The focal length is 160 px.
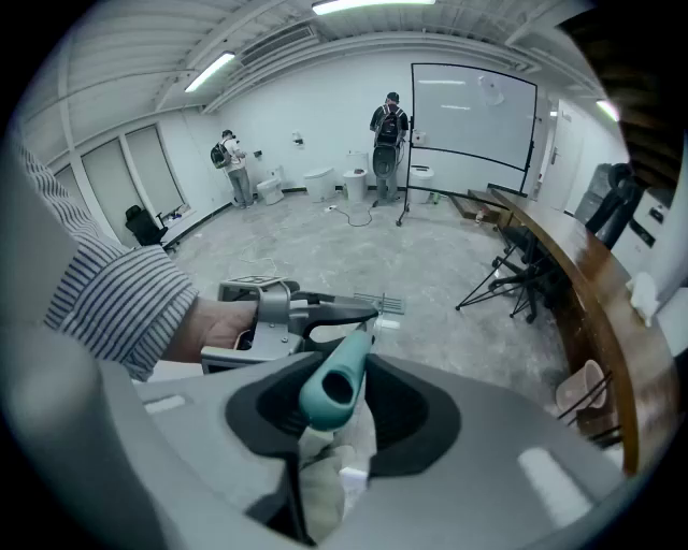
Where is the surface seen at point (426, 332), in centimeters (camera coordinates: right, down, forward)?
(47.5, 34.8, 86.7)

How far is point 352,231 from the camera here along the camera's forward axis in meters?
1.80

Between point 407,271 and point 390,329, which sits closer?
point 390,329

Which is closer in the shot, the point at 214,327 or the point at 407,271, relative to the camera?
the point at 214,327

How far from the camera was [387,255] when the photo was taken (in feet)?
4.67

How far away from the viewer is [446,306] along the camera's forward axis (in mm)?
974

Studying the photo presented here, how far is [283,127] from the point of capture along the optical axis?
255.7cm

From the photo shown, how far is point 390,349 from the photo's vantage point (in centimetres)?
82.3

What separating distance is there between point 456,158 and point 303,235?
9.340 ft

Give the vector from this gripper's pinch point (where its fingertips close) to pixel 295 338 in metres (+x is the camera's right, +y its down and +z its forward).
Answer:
(-0.040, 0.008, 0.036)

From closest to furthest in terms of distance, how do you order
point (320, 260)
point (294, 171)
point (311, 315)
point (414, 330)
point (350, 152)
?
point (311, 315)
point (414, 330)
point (320, 260)
point (350, 152)
point (294, 171)

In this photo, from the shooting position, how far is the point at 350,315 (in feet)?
0.64

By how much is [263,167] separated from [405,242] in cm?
375.4

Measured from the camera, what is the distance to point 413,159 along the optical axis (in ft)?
7.76

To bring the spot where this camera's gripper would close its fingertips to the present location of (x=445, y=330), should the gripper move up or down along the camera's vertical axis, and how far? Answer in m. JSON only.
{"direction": "down", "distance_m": 0.290}

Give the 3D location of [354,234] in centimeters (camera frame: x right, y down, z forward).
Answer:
(9.6, -42.2, 173.6)

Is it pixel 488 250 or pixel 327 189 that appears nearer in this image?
pixel 488 250

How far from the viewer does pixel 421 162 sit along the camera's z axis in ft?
7.74

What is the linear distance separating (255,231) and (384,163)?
2.10m

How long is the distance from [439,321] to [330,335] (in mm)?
666

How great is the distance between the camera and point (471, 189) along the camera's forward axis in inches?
92.09

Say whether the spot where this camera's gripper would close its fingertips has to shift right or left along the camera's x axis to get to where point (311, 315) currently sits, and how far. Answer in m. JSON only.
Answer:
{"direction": "left", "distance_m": 0.032}

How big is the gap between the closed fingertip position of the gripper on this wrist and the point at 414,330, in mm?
928

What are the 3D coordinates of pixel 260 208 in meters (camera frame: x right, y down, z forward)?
(-1.667, -1.273, 2.866)

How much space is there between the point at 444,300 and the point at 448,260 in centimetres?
47.8

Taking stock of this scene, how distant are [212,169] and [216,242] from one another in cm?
255.5

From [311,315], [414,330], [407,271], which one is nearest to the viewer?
[311,315]
